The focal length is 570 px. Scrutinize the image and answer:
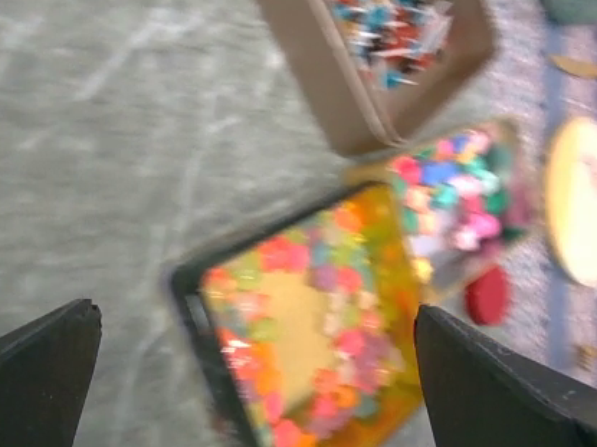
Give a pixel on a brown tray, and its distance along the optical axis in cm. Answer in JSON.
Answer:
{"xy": [383, 3], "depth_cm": 47.3}

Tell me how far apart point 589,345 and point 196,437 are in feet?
1.821

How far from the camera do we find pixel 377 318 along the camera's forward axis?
44.6 cm

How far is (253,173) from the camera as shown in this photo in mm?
393

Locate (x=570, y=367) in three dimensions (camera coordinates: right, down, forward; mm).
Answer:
(323, 172, 671)

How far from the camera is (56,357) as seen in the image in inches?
4.65

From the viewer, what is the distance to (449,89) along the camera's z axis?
475mm

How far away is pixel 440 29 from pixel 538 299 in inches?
12.52

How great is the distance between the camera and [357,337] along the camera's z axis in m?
0.431

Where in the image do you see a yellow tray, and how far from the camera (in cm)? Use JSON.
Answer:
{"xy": [310, 348], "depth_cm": 40.6}

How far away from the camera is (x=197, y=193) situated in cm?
36.3

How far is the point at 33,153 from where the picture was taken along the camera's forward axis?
299 millimetres

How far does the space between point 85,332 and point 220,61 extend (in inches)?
11.00

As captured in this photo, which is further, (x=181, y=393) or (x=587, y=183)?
(x=587, y=183)

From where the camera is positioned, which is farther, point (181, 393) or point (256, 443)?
point (181, 393)

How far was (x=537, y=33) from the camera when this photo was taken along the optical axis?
660 millimetres

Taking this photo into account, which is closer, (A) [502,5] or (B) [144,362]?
(B) [144,362]

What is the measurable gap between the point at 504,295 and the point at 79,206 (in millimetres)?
418

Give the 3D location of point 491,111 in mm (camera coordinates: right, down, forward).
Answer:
(197, -115, 589)

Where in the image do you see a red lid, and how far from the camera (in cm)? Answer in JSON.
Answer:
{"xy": [486, 293], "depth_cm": 54.5}
